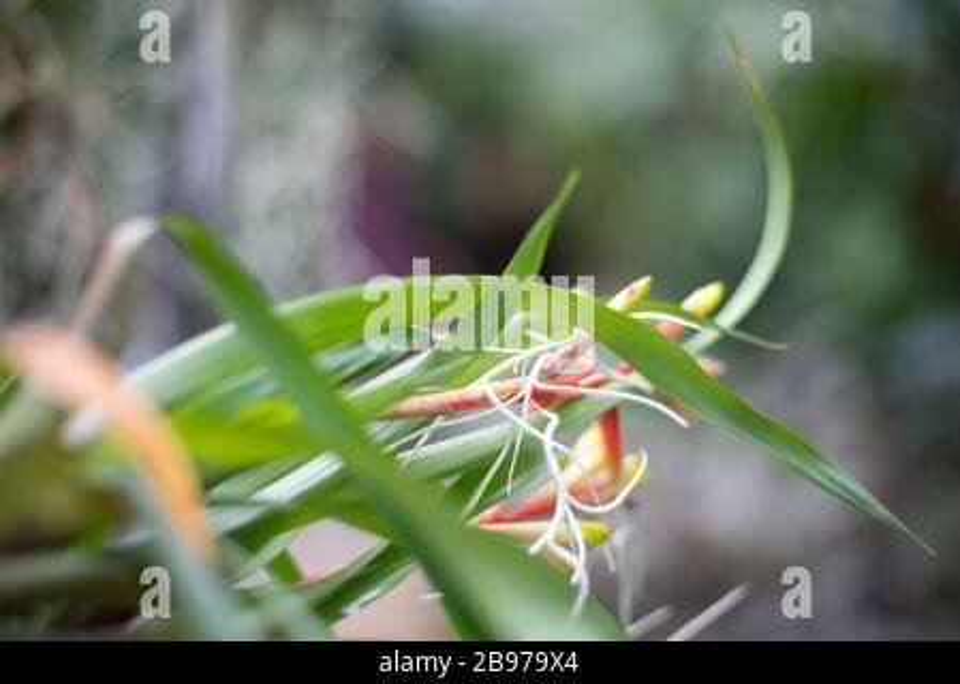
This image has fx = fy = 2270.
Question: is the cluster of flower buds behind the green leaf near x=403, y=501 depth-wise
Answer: yes

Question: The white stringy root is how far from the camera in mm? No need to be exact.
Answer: The white stringy root sits about 465 mm away.

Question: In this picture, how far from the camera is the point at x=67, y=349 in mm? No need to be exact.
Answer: Looks like 349 mm.

